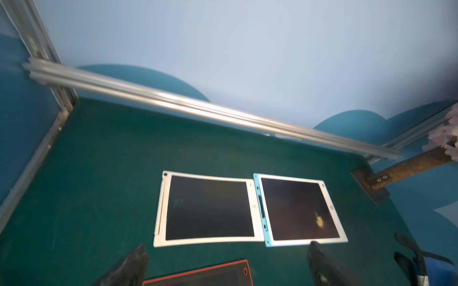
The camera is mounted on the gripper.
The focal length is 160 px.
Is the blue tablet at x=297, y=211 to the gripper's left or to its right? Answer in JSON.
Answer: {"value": "right"}
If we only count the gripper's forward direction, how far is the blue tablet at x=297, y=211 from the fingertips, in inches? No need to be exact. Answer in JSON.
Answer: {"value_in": 11}
